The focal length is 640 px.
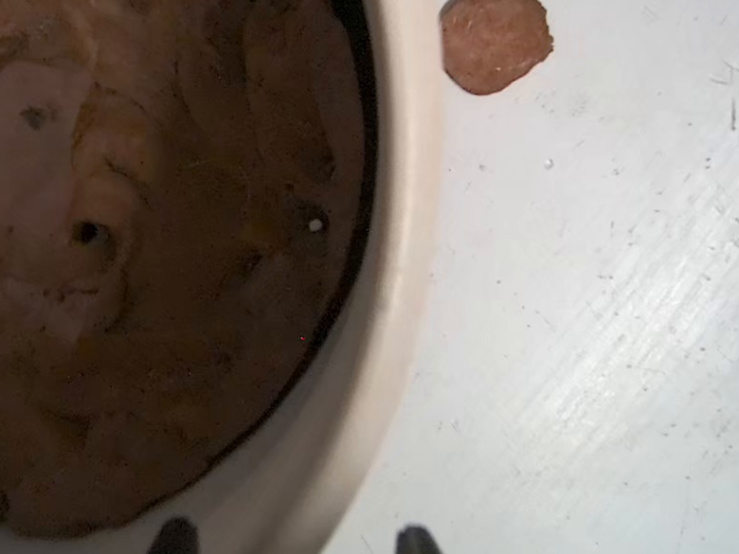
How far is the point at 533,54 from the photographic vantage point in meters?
0.240

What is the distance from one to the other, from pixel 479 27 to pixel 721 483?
0.632ft

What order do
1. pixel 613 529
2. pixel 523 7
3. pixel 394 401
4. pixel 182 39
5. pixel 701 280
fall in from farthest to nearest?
pixel 613 529 > pixel 701 280 > pixel 523 7 > pixel 182 39 > pixel 394 401

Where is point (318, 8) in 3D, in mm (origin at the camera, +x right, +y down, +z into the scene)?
(-12, -56, 136)

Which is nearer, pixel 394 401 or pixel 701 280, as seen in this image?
pixel 394 401

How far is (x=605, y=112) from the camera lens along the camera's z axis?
247 millimetres

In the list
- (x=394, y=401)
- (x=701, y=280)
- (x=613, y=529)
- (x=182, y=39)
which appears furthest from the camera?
(x=613, y=529)

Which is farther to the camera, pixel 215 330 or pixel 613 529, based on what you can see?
pixel 613 529

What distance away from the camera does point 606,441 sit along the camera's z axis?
277 mm

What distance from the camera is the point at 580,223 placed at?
257 mm

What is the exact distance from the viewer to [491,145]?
0.250 m

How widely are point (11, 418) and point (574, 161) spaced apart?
206 millimetres

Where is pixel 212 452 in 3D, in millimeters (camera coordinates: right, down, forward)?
(-39, 39, 158)

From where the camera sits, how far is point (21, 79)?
0.138 m

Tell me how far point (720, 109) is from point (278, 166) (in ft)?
0.597

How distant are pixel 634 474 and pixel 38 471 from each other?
0.224 meters

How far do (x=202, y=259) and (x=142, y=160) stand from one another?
0.026 metres

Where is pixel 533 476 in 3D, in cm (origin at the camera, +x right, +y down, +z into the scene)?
(6.4, 7.4, 28.1)

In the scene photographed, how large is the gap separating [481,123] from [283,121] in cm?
12.2

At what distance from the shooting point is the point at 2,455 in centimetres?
15.7

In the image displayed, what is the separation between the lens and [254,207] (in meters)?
0.152

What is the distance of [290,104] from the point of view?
0.144 metres

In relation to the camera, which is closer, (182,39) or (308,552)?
(308,552)
